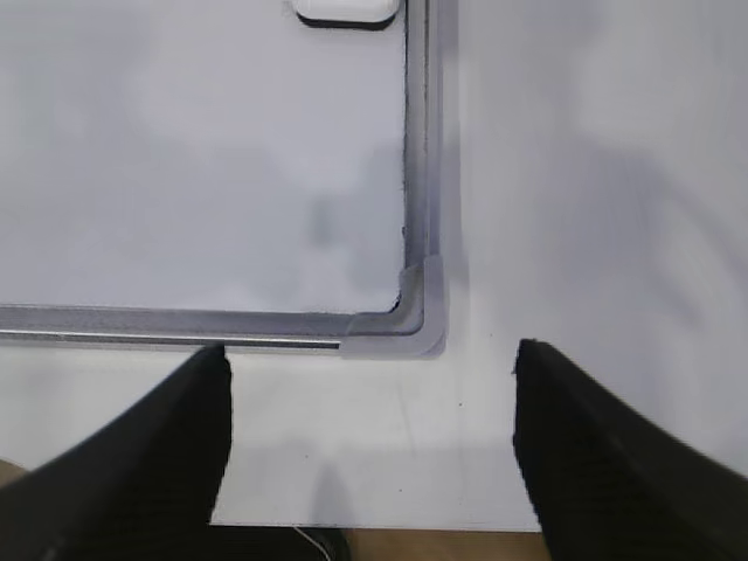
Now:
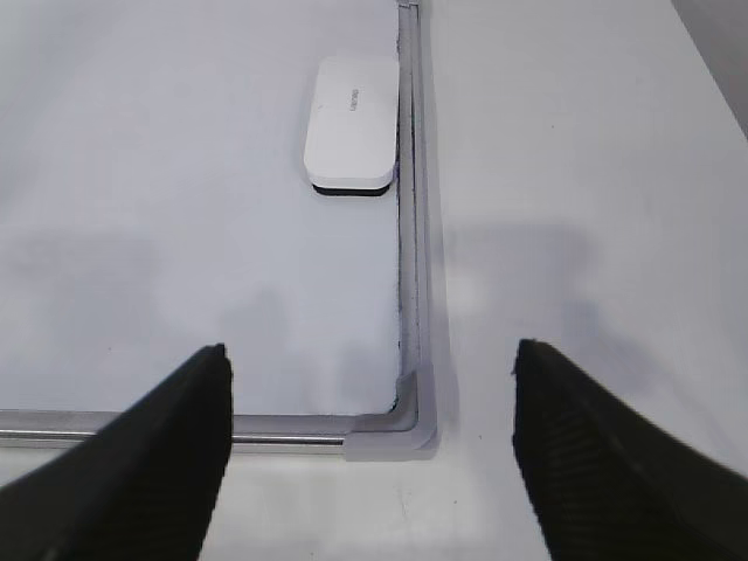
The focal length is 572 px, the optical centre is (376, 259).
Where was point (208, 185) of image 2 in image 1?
[165, 11]
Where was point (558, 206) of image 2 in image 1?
[605, 47]
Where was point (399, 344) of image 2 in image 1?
[403, 230]
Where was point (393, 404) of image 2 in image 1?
[395, 302]
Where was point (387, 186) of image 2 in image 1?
[392, 16]
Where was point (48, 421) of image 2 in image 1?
[8, 319]
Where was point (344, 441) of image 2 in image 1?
[340, 344]
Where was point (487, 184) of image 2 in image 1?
[520, 14]
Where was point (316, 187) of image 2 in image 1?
[302, 18]
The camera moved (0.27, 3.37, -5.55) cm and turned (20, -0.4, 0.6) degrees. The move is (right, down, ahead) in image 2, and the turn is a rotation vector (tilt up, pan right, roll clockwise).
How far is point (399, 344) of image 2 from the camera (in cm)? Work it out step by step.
Same point in image 1: (403, 230)
Lens distortion: small
With the camera's turn undone = (403, 230) rotated by (-20, 0.4, -0.6) degrees = (409, 435)
Shift in y = 435 - 344 = 91 px
Pixels from centre = 435 - 259 = 176 px
Depth = (focal length * move down - pixels from centre * move ahead) / shift = (572 * 3.37 - 176 * (-5.55)) / 91 = (1927.64 - (-976.8)) / 91 = 2904.44 / 91 = 31.9 cm
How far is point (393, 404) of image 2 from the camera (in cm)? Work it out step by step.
Same point in image 1: (395, 302)
Lens distortion: small
With the camera's turn undone = (395, 302) rotated by (-20, 0.4, -0.6) degrees = (403, 517)
Shift in y = 517 - 404 = 113 px
Pixels from centre = 517 - 259 = 258 px
Depth = (focal length * move down - pixels from centre * move ahead) / shift = (572 * 3.37 - 258 * (-5.55)) / 113 = (1927.64 - (-1431.9)) / 113 = 3359.54 / 113 = 29.7 cm
